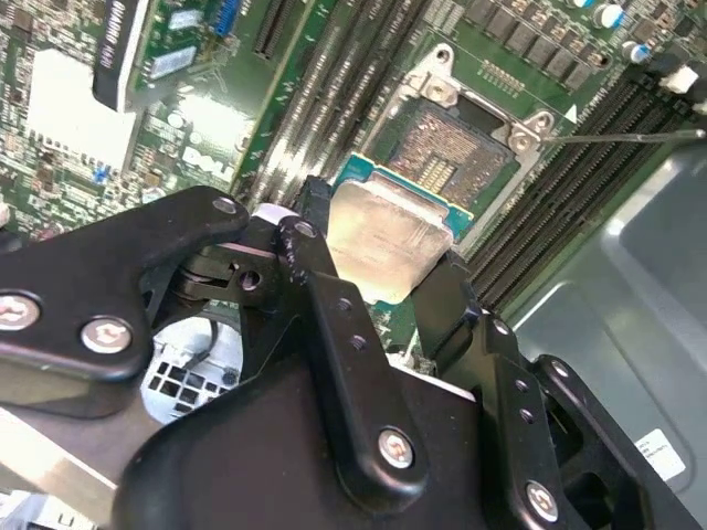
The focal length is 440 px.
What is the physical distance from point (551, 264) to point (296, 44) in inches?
6.80

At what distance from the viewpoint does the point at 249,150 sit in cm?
18.2

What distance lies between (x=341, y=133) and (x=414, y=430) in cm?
16.3

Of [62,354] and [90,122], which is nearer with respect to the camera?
[62,354]

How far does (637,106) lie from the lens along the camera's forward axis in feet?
0.628

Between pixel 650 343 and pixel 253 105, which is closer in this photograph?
pixel 650 343

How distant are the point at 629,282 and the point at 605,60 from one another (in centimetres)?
9.8

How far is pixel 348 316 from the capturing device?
8.3cm

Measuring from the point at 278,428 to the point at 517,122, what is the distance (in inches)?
7.11

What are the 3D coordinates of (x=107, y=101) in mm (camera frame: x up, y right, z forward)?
(51, -77, 137)

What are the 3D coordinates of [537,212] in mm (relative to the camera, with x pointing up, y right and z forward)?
(26, 94, 221)

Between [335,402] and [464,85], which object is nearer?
[335,402]

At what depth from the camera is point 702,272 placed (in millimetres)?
172

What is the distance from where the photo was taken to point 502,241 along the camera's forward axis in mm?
234

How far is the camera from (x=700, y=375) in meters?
0.154

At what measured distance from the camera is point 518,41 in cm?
17.7

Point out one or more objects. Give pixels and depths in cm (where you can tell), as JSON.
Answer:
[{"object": "cpu", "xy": [386, 250], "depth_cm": 14.6}, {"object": "thin locking lever", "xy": [630, 138]}]

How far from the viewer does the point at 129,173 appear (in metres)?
0.222
